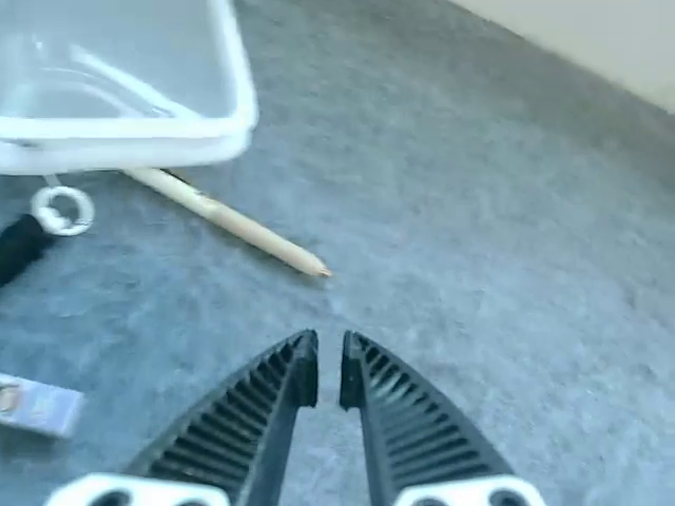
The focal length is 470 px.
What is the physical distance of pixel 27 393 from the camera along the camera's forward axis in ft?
0.57

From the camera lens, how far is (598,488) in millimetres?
245

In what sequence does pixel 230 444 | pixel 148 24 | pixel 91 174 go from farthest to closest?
pixel 148 24 → pixel 91 174 → pixel 230 444

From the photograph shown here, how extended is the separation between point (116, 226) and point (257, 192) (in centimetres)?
7.2

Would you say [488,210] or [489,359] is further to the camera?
[488,210]

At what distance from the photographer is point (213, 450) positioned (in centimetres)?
8.4

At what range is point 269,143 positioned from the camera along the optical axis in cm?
27.9

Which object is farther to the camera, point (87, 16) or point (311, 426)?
point (87, 16)

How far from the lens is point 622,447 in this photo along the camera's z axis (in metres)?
0.26

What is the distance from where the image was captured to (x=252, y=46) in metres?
0.31

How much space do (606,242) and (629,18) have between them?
8.90 inches

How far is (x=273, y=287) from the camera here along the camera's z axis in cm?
23.8

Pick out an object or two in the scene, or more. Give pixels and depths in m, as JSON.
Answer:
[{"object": "pencil", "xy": [227, 220], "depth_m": 0.241}]

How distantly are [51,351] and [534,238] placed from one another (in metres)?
0.28

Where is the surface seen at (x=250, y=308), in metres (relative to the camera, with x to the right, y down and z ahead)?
(-0.048, 0.026, 0.229)

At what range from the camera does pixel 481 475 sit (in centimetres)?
7.9

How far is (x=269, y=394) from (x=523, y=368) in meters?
0.20

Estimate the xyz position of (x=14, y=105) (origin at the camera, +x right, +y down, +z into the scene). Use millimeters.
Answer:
(-169, -74, 238)
